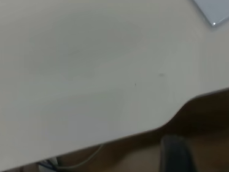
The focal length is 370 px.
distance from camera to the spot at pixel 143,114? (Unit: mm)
448 millimetres
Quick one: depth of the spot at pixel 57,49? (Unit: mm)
468 millimetres
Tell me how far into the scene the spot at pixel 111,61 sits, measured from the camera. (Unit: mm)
463 millimetres
